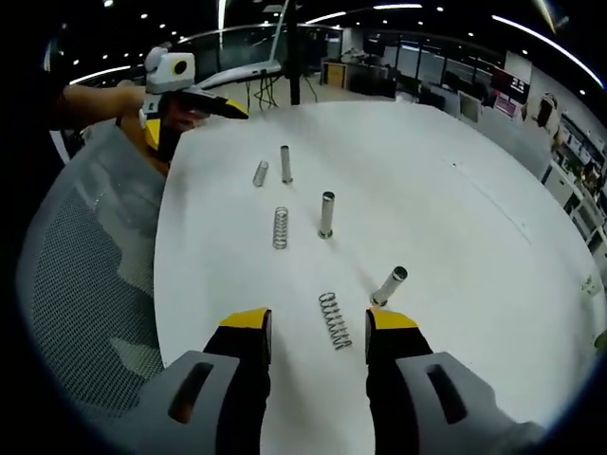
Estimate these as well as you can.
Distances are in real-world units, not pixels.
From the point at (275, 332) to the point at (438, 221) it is 25.2cm.
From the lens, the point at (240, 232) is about 23.1cm away.
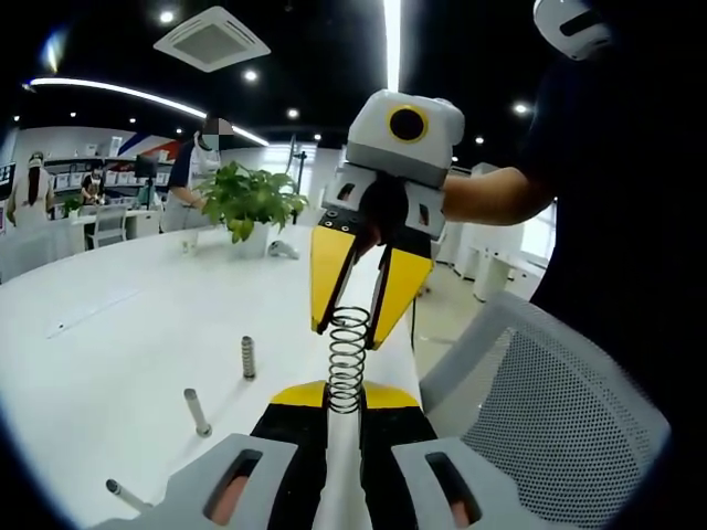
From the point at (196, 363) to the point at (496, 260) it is 405.3cm.
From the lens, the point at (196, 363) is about 23.8cm away.
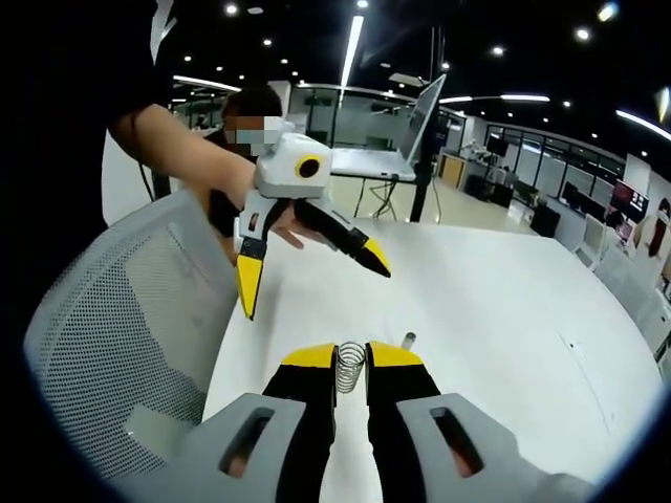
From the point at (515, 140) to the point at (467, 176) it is 204.3cm.
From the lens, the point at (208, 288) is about 26.0cm away.
